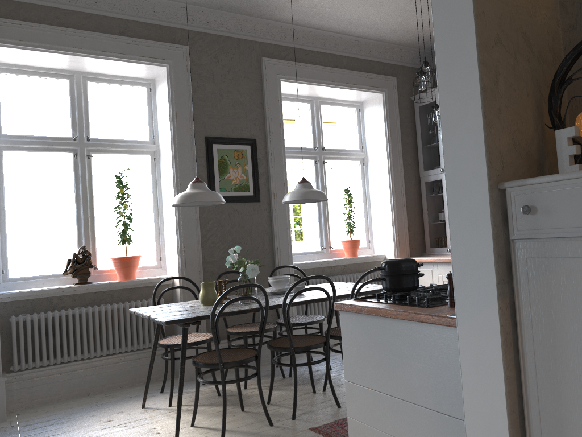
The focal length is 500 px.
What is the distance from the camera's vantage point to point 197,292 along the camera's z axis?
14.7ft

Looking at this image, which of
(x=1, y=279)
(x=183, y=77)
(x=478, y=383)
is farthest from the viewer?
(x=183, y=77)

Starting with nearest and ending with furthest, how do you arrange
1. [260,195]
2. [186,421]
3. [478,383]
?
[478,383] → [186,421] → [260,195]

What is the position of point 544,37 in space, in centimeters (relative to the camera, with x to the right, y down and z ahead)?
(81, -63, 176)

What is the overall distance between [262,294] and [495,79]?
9.53ft

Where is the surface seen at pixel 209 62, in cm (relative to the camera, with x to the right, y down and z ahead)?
(-97, -145, 471)

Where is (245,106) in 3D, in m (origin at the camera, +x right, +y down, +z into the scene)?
(-0.65, -1.09, 4.89)

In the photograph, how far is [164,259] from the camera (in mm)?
4725

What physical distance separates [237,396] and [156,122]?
8.59 feet

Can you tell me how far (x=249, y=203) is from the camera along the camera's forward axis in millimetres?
4831

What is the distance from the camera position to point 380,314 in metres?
2.07

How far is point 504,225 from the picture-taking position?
1.57 metres

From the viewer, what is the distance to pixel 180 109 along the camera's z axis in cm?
450

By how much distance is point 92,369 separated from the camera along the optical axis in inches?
164

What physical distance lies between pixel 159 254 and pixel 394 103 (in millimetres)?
3151

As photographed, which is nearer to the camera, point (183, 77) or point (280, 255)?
point (183, 77)

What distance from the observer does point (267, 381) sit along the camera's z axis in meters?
4.16

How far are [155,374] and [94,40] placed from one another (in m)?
2.89

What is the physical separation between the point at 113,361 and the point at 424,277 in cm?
314

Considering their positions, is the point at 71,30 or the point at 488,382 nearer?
the point at 488,382

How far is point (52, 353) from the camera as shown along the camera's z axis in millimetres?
3944

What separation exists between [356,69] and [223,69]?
162 cm

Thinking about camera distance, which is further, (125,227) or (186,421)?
(125,227)
